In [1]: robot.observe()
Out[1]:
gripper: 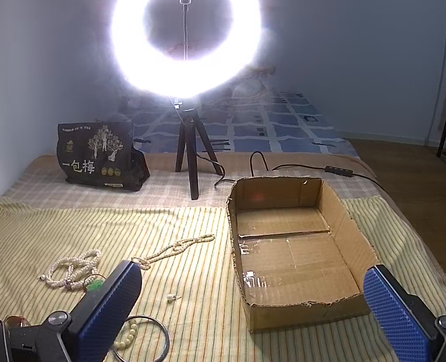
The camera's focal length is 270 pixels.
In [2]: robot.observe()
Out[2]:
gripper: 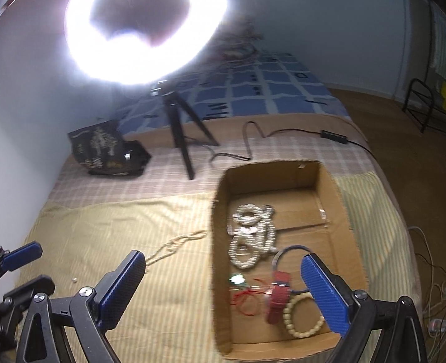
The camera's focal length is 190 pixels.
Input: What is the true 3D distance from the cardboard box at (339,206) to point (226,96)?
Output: 59.0cm
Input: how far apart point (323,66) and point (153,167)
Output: 159.1cm
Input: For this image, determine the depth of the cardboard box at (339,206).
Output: 22.9cm
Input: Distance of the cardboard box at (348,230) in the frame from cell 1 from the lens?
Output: 36.1cm
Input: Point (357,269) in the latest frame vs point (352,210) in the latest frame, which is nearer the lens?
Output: Point (357,269) in the latest frame
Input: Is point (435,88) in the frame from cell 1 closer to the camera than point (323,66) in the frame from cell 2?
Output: No
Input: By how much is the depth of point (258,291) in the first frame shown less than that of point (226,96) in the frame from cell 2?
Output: 35.0cm
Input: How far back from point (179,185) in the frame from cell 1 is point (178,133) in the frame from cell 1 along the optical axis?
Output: 33.5cm
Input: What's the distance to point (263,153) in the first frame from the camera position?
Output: 72.7cm
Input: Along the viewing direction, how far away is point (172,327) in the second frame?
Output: 20.5cm
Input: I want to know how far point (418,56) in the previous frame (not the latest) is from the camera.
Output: 142.6cm
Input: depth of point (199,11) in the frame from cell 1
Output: 41.6cm
